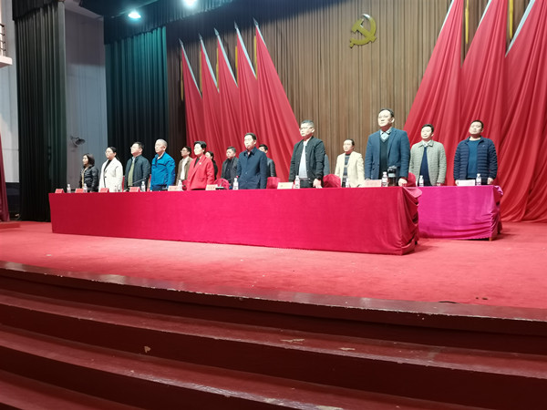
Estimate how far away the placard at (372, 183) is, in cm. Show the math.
Endpoints: (363, 183), (381, 183)
True span: about 21.0 cm
Span in pixels = 381 - 363 = 18 px
Focal length: about 440 px
Distance = focal length * true span / span in pixels = 440 * 21.0 / 18 = 513.3 cm
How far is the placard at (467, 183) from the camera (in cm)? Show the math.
Endpoints: (455, 183), (475, 182)
True span: about 28.9 cm
Span in pixels = sqrt((475 - 455)^2 + (183 - 182)^2) = 20 px
Distance = focal length * true span / span in pixels = 440 * 28.9 / 20 = 635.8 cm
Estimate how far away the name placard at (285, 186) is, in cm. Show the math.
Endpoints: (277, 185), (293, 185)
True span: about 21.0 cm
Span in pixels = 293 - 277 = 16 px
Distance = focal length * true span / span in pixels = 440 * 21.0 / 16 = 577.5 cm
